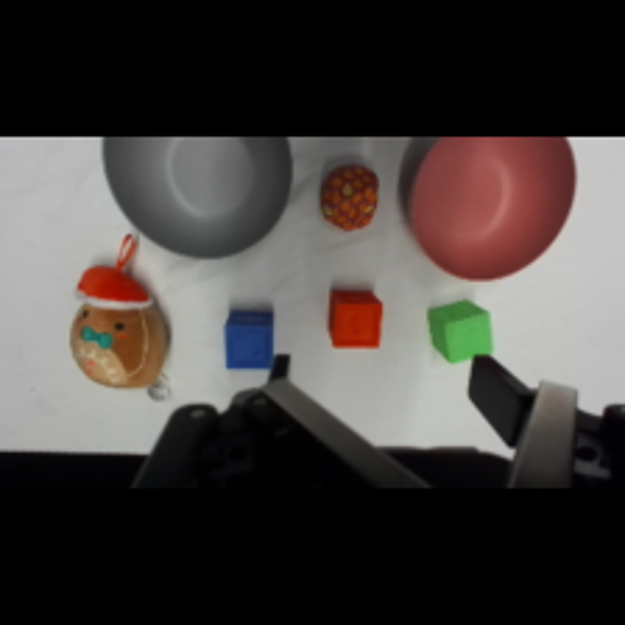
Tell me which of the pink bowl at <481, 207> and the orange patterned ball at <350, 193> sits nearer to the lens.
orange patterned ball
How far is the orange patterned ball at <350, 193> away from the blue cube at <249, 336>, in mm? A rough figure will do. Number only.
191
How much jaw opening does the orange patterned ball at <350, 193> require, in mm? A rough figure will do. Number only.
55
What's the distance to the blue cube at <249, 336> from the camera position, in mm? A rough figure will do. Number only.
390
